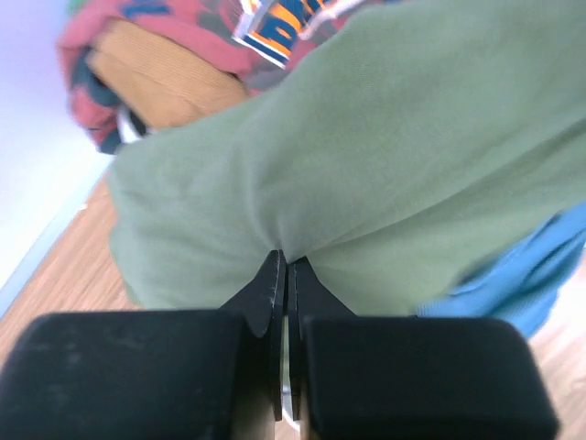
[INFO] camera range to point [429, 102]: 14.2 centimeters.
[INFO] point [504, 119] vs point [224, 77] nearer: Point [504, 119].
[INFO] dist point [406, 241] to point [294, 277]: 5.9 centimeters.
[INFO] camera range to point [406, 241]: 14.8 centimeters.
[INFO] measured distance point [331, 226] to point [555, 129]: 10.1 centimeters.
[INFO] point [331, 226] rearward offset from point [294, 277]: 2.6 centimeters.
